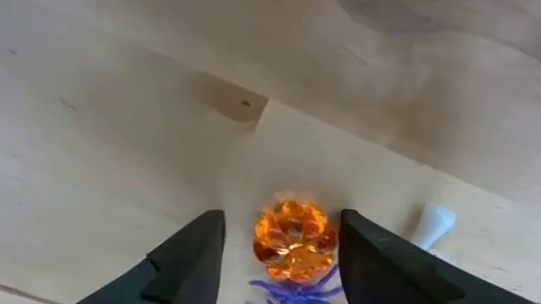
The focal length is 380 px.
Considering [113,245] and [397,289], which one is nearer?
[397,289]

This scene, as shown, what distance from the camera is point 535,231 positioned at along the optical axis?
0.385 feet

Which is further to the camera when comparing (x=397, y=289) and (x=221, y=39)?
(x=221, y=39)

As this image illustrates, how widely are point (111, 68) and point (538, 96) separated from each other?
0.11m

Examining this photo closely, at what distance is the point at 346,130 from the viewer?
0.339 feet

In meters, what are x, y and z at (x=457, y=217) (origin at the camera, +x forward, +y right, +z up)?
(0.114, 0.056, -0.020)

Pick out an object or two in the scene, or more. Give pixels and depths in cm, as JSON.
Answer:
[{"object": "orange pumpkin trinket", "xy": [294, 239], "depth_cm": 10.7}]

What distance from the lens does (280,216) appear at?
0.11m

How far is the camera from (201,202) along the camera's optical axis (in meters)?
0.11

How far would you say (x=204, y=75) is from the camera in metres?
0.10

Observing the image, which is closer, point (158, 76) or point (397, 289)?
point (397, 289)

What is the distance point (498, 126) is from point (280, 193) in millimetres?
63

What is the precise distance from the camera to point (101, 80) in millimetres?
95

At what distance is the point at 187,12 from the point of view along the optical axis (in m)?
0.09

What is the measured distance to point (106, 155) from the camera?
0.331ft

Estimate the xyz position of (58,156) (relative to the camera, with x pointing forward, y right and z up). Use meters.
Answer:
(0.100, -0.059, -0.001)

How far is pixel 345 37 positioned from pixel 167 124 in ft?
0.17

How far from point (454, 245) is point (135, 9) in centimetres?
11.3
